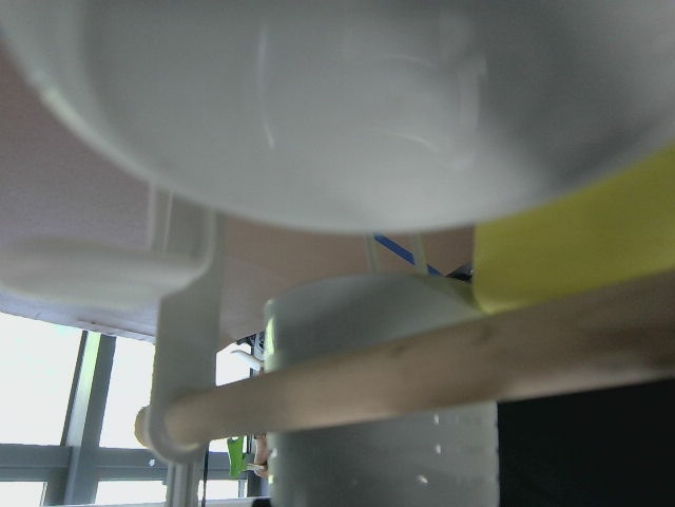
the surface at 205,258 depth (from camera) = 8.3 centimetres.
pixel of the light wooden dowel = 423,359
